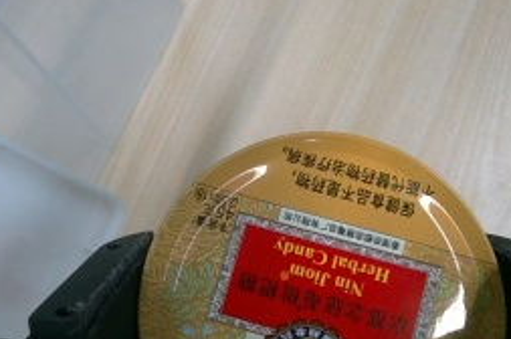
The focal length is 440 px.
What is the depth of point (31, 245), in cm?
11.9
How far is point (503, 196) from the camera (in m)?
0.186
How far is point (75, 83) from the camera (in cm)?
19.5
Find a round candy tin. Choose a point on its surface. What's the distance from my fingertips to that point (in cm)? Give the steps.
Where the fingertips would meet: at (314, 257), depth ≈ 11.2 cm
Round candy tin: at (324, 295), depth ≈ 7.7 cm
Ahead = object depth - fingertip depth = 7.7 - 11.2 = -3.5 cm
Right of the fingertips ≈ -0.2 cm
Down from the fingertips ≈ 0.5 cm
Straight-line distance = sqrt(ahead^2 + right^2 + down^2) = sqrt((-3.5)^2 + (-0.2)^2 + 0.5^2) = 3.5 cm
